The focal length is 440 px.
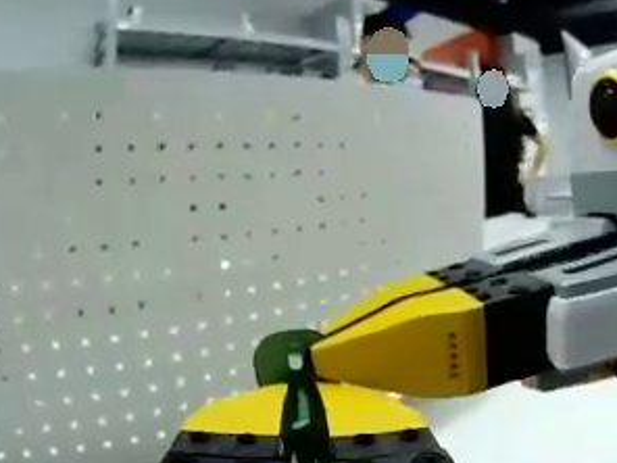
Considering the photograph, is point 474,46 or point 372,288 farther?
point 474,46

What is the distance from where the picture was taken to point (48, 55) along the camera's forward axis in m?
2.257

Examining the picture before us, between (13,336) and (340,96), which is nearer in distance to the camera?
(13,336)

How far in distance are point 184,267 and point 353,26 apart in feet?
9.331

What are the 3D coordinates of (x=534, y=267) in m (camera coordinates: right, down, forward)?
(0.079, 0.014, 0.140)

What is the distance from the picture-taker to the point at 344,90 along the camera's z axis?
0.430 meters

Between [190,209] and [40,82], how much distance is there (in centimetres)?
16.3

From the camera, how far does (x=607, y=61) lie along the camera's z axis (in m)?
0.130

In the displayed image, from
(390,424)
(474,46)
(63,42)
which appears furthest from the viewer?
(474,46)

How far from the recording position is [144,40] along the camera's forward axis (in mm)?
2204

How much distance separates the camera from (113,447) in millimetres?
342

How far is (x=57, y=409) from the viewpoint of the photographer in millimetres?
312

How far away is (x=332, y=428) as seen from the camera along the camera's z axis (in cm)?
8.6

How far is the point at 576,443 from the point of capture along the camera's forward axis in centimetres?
36.1

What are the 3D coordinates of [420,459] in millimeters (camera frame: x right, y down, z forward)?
(20, 41, 70)

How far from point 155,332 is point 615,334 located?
33.9 centimetres

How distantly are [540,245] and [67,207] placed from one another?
0.313 meters

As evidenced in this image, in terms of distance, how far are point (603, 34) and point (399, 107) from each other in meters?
6.010

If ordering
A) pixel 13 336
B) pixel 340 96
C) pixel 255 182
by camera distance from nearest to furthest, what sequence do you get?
pixel 13 336 < pixel 255 182 < pixel 340 96

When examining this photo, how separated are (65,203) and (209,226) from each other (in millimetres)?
123

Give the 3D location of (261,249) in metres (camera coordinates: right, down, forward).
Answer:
(-0.042, 0.016, 0.401)

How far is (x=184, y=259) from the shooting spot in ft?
1.188
